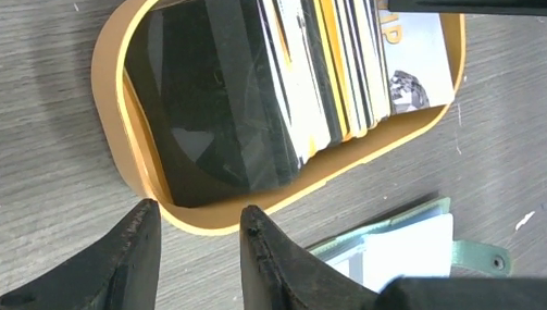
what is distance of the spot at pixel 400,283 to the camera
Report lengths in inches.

1.4 in

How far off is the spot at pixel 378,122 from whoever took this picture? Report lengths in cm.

24.8 cm

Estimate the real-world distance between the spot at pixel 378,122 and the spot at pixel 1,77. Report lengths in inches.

6.9 in

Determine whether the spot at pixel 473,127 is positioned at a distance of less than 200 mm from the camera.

no

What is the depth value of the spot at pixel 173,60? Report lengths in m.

0.178 m

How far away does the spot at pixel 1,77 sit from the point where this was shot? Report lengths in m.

0.166 m

